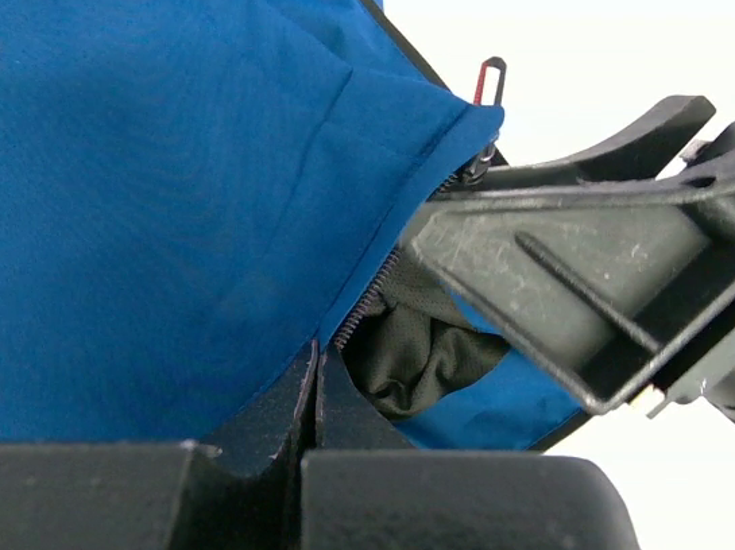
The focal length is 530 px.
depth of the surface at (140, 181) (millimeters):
183
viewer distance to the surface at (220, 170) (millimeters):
181
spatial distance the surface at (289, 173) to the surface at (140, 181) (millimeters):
55
